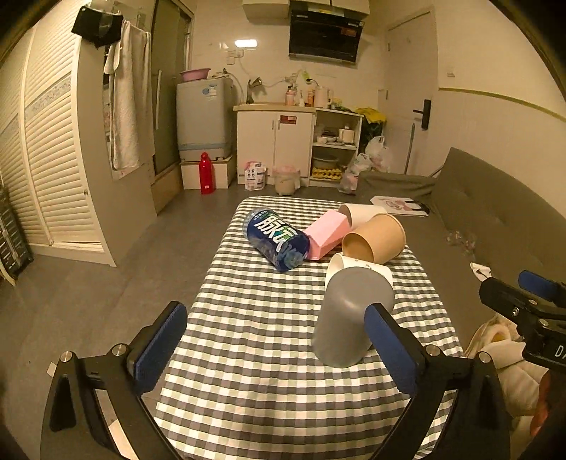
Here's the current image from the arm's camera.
Query: The spot at (x=294, y=256) vs the spot at (x=177, y=100): is the first one nearer the camera?
Result: yep
Query: Depth reading at the spot at (x=234, y=194) in cm?
Result: approximately 194.0 centimeters
Query: I'm trying to tell which is farther from the camera, the spot at (x=380, y=378) or the spot at (x=324, y=104).
Result: the spot at (x=324, y=104)
Query: is the spot at (x=145, y=316) closer than 42 centimeters to the camera
Result: nope
